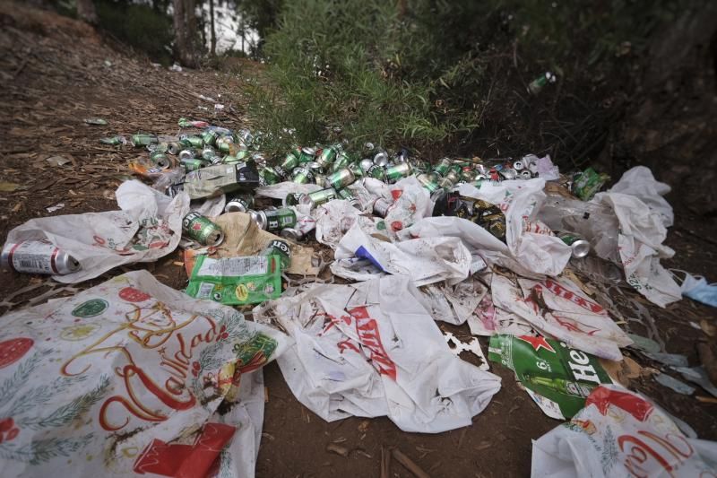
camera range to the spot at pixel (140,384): 52.6 centimetres.
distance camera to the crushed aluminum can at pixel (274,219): 99.2 centimetres.
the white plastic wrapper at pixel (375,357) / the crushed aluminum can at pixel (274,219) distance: 46.1 centimetres.
